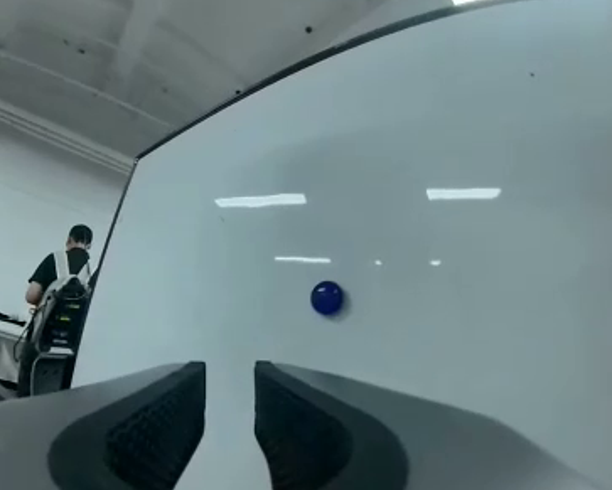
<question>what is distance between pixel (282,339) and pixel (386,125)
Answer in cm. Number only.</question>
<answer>24.3</answer>
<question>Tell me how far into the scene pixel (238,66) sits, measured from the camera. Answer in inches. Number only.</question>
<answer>88.3</answer>
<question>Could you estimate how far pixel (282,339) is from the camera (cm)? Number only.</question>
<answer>23.3</answer>
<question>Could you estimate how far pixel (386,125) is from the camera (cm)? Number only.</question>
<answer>26.6</answer>
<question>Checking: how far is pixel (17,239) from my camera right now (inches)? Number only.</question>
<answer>59.1</answer>
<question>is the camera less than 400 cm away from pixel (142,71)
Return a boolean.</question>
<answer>True</answer>
